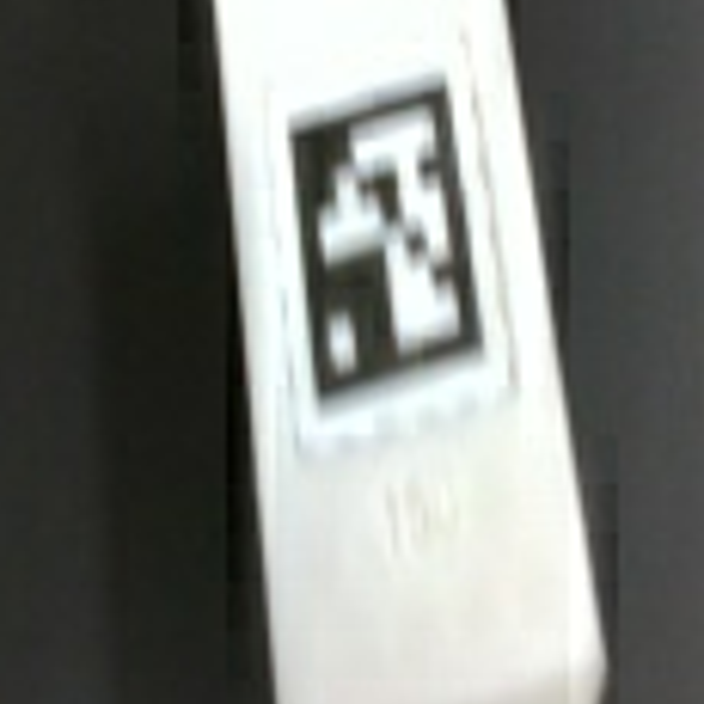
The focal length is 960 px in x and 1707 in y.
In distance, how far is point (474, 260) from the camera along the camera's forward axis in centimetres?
11.4

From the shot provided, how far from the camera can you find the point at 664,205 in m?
0.152

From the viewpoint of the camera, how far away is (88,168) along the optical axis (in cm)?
15.2

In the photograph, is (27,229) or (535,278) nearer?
(535,278)

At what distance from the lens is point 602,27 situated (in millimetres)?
156

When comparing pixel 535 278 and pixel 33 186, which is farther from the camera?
pixel 33 186

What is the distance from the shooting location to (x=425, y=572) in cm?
10.7

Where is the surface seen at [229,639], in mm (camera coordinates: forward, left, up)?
(140, 18, -23)

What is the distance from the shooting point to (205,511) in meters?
0.143

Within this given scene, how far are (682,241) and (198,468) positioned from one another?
77mm

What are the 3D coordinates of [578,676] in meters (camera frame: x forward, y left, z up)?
(0.106, -0.024, -0.020)

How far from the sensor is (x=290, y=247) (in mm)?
114

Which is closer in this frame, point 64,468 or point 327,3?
point 327,3

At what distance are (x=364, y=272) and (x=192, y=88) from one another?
0.173 ft

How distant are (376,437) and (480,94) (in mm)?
28

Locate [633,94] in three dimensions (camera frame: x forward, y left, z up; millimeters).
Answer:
(155, -45, 23)

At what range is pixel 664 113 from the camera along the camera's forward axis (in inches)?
6.07

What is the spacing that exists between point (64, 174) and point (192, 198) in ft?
0.068

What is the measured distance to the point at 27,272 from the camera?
0.490 ft

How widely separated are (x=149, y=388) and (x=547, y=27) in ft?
0.234
